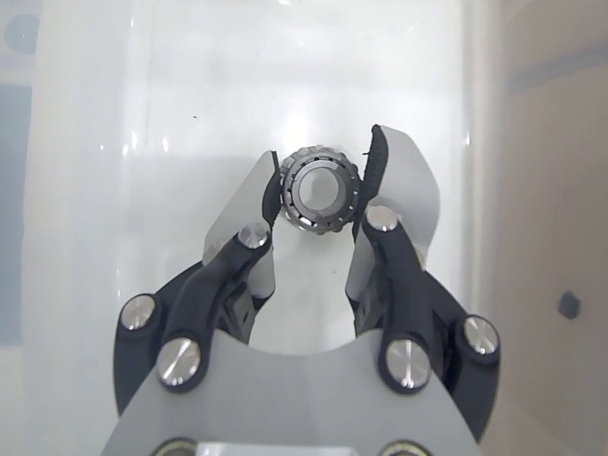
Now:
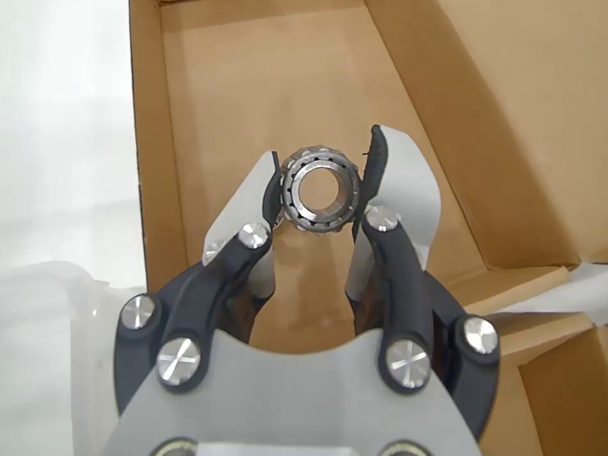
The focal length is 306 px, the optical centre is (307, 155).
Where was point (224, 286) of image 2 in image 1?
on the gripper
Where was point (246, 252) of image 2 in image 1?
on the gripper
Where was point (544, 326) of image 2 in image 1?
out of view
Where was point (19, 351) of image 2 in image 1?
[314, 5]
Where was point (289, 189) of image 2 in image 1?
moved
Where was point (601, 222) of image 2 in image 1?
out of view
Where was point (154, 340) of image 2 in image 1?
on the gripper
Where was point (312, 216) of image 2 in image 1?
moved
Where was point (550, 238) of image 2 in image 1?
out of view
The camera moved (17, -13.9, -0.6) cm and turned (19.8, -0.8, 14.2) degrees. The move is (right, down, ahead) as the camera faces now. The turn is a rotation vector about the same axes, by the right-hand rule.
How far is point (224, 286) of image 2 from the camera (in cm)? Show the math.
In image 1: it moves with the camera, so can't triangulate
Depth by eye ≈ 7.4 cm
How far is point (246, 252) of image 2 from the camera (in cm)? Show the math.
In image 1: it moves with the camera, so can't triangulate
Depth by eye ≈ 8.2 cm
